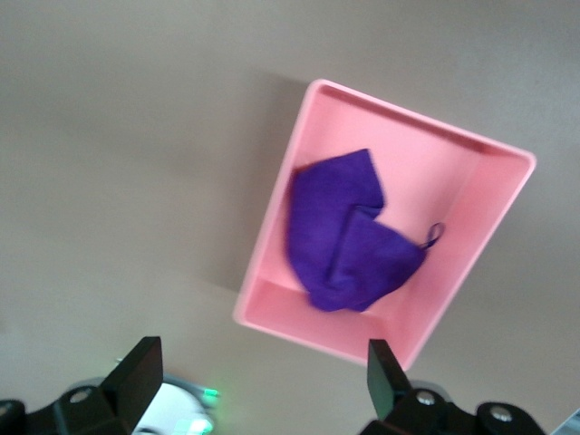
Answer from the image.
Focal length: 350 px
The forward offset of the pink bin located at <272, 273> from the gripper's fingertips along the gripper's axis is three hundred seventy-seven millimetres.
